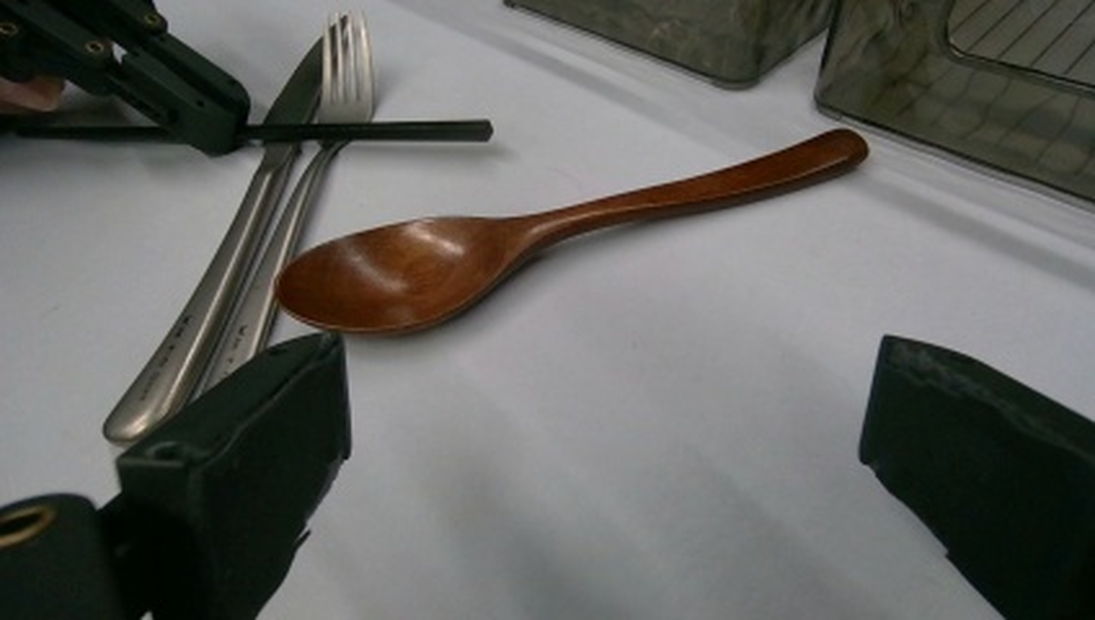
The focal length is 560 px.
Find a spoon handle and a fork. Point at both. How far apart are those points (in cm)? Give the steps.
Spoon handle: at (827, 156), depth ~ 17.2 cm
Fork: at (347, 55), depth ~ 26.3 cm
Offset across the image ~ 19.5 cm
Depth offset = 26.3 - 17.2 = 9.1 cm
Straight-line distance = sqrt(offset across the image**2 + depth offset**2) = sqrt(19.5**2 + 9.1**2) = 21.5 cm
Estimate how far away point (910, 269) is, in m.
0.148
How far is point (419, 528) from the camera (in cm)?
12.6
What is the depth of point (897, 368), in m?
0.083
